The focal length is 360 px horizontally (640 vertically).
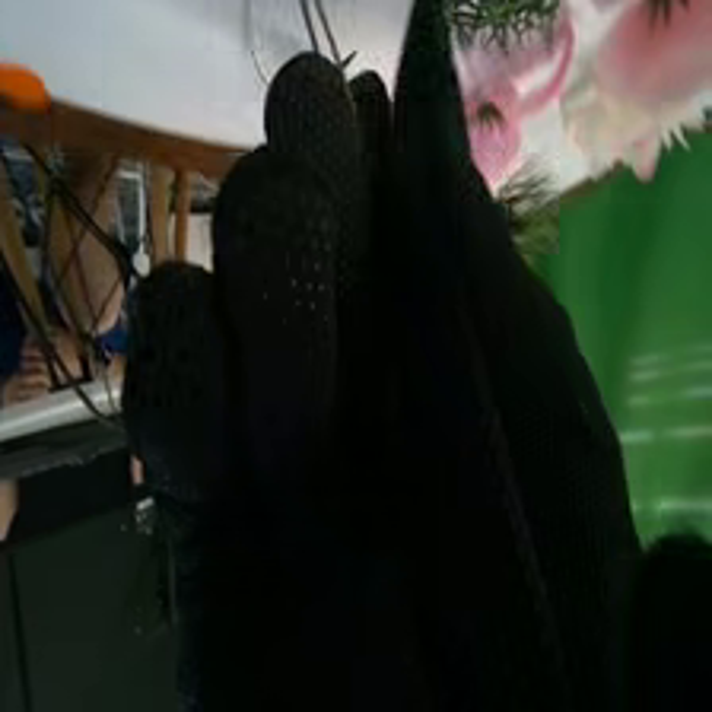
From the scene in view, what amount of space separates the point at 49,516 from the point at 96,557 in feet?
0.254

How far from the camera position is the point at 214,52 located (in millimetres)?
125

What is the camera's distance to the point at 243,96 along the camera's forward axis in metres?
0.145

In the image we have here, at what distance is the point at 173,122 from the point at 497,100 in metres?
0.151

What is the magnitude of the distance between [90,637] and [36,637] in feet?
0.216

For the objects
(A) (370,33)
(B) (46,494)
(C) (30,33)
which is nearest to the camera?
(C) (30,33)

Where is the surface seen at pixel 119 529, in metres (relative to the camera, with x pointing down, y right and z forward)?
(0.168, -0.409, 0.606)

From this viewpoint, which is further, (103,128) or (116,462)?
(116,462)

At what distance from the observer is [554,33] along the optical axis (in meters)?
0.162

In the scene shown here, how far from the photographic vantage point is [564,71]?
0.580ft

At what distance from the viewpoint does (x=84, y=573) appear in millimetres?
572

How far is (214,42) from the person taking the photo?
0.122 meters

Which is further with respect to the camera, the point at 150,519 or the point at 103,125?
the point at 150,519

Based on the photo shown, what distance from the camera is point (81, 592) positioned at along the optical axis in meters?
0.565

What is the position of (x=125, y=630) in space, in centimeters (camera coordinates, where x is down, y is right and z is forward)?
(25.5, -38.3, 58.2)

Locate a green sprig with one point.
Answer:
(503,20)

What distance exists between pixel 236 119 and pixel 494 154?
122mm

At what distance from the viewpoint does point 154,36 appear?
0.115 meters
